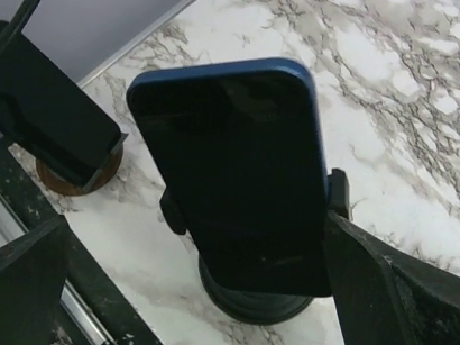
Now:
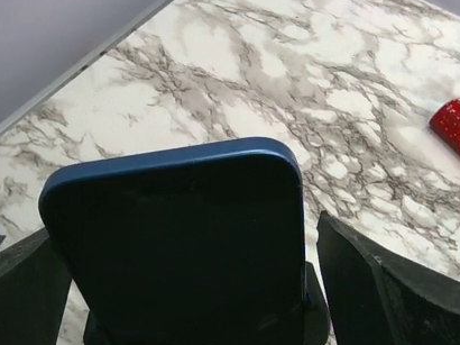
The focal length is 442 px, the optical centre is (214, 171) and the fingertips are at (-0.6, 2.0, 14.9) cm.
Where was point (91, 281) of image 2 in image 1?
[166, 167]
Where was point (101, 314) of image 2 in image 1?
[173, 190]
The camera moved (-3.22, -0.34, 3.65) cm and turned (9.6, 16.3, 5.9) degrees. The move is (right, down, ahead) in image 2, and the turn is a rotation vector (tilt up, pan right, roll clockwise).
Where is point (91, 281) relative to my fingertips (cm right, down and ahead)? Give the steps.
Match in image 1: (166, 167)
Lens distortion: small
Without the rotation = (166, 167) rotated by (-9.6, -16.3, -5.9) degrees = (33, 257)
Shift in x = 33 - 91 = -58 px
Pixels from centre = 33 - 214 = -181 px
Depth = (focal length * move right - pixels from centre * move ahead) / shift = (442 * (-3.22) - (-181) * 3.65) / (-58) = (-1423.24 - (-660.65)) / (-58) = -762.59 / (-58) = 13.1 cm
Right of the camera = (x - centre x) * depth / focal length = (91 - 214) * 13.1 / 442 = -3.6 cm
Down from the camera = (y - centre y) * depth / focal length = (281 - 171) * 13.1 / 442 = 3.3 cm
Offset = (right, down, depth) - fingertips = (-3.6, 3.3, 13.1) - (-0.6, 2.0, 14.9) = (-3.0, 1.3, -1.8) cm
Between the fingers? maybe
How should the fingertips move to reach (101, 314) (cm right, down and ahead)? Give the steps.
Match in image 1: (173, 190)
Lens distortion: small
Without the rotation = (173, 190) rotated by (-9.6, -16.3, -5.9) degrees = (43, 281)
Shift in x = 43 - 101 = -58 px
Pixels from centre = 43 - 214 = -171 px
Depth = (focal length * move right - pixels from centre * move ahead) / shift = (442 * (-3.22) - (-171) * 3.65) / (-58) = (-1423.24 - (-624.15)) / (-58) = -799.09 / (-58) = 13.8 cm
Right of the camera = (x - centre x) * depth / focal length = (101 - 214) * 13.8 / 442 = -3.5 cm
Down from the camera = (y - centre y) * depth / focal length = (314 - 171) * 13.8 / 442 = 4.5 cm
Offset = (right, down, depth) - fingertips = (-3.5, 4.5, 13.8) - (-0.6, 2.0, 14.9) = (-2.9, 2.5, -1.1) cm
Between the fingers? maybe
